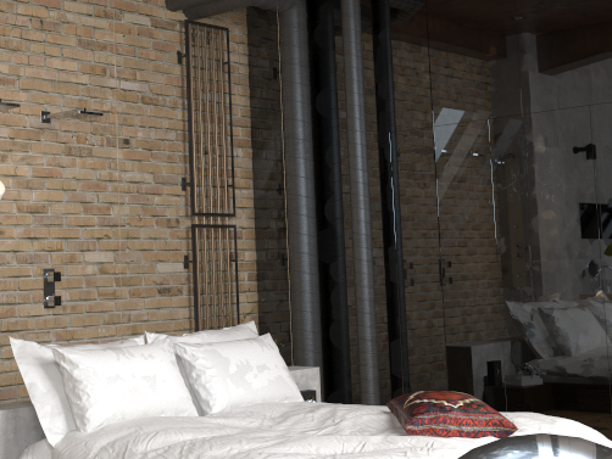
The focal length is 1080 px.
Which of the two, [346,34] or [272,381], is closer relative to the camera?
[272,381]

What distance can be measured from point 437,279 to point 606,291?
1126 millimetres

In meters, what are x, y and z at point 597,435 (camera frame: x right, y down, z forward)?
(1.25, 0.88, 4.91)

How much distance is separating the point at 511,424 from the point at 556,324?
93.1 inches

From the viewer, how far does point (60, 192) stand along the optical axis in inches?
214

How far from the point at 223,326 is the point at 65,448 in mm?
1828

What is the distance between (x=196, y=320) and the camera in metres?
6.18

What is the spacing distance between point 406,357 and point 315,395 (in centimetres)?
107

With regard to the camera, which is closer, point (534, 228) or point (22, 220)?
point (22, 220)

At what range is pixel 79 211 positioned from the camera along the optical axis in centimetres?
554

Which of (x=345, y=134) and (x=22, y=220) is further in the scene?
(x=345, y=134)

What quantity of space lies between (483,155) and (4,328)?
332 centimetres

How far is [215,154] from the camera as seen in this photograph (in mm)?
6372

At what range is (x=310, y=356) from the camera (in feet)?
24.9

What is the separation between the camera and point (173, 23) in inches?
242

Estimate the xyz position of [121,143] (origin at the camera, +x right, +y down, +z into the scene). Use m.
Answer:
(-1.00, -0.47, 5.79)

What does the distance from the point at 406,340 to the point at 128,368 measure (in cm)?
280

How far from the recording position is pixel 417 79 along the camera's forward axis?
7.32 m

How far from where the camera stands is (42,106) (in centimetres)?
538

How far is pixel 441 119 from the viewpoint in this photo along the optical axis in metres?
7.20

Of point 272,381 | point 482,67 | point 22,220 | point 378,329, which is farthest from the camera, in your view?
point 378,329

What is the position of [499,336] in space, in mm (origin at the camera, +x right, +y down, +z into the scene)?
(1189, 660, 6950)

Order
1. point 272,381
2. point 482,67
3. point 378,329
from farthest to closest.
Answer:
point 378,329 > point 482,67 > point 272,381
